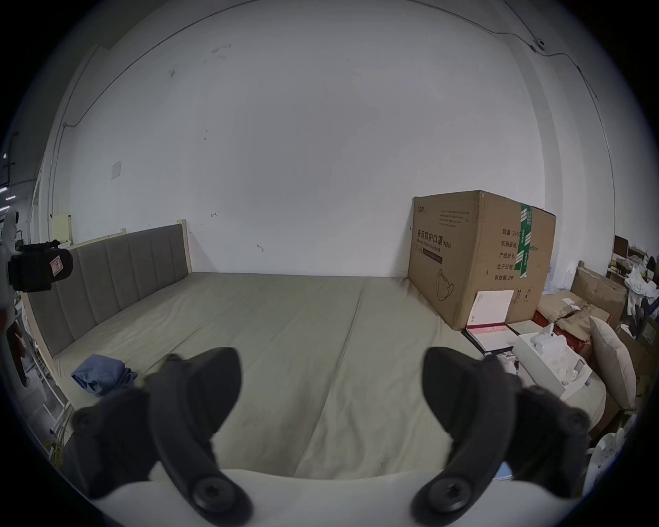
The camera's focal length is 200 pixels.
The range from the camera to the surface at (338, 426) is 11.3 inches.
The range from the camera to the surface at (349, 407) is 13.1 inches.
The range from the camera to the surface at (377, 305) is 31.4 inches.
The range from the camera to the surface at (413, 132) is 36.3 inches.
The range from the camera to the surface at (192, 142) is 38.0 inches.
The range from the camera to the surface at (339, 92) is 34.3 inches.
